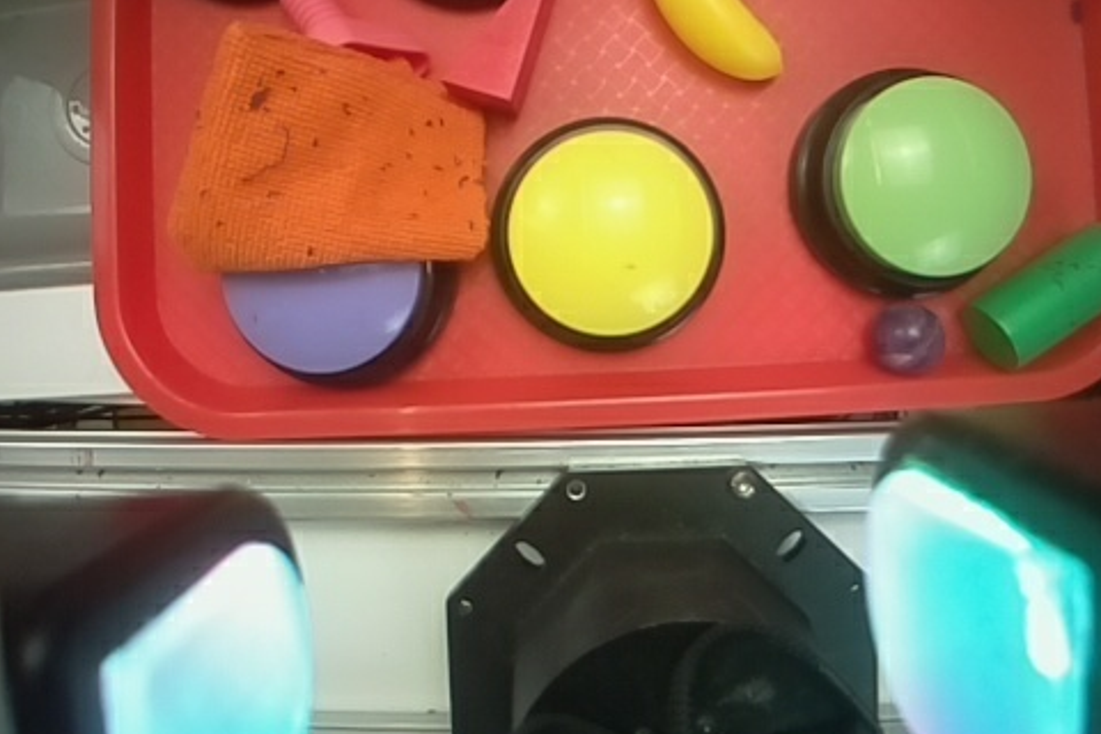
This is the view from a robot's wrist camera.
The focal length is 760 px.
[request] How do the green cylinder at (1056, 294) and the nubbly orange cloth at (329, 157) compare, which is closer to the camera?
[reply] The nubbly orange cloth
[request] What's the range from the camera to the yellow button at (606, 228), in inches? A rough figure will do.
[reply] 10 inches
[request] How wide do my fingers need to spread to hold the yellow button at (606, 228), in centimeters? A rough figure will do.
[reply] 8 centimeters
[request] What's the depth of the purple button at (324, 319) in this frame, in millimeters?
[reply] 263 millimeters
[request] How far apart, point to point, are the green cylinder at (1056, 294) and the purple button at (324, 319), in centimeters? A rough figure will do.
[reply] 26 centimeters
